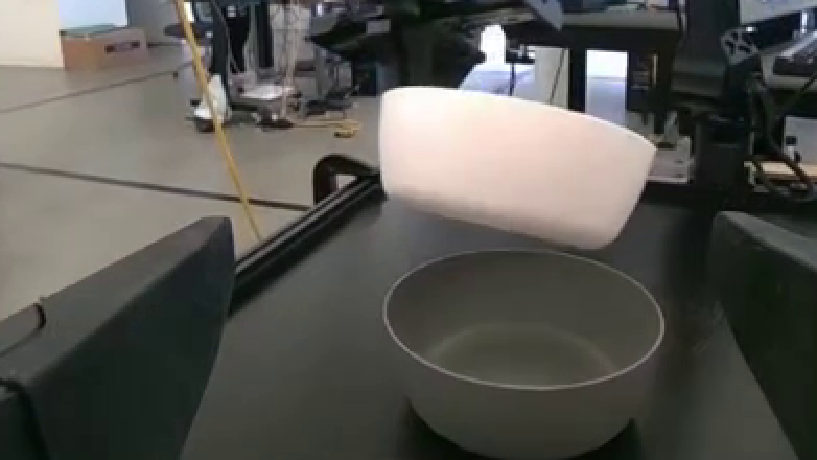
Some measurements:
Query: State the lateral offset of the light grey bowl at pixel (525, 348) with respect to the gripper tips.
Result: 6.2 cm right
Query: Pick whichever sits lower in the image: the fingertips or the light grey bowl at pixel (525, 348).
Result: the light grey bowl at pixel (525, 348)
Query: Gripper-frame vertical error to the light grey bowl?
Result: 23.0 cm down
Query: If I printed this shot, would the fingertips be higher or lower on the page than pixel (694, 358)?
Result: higher
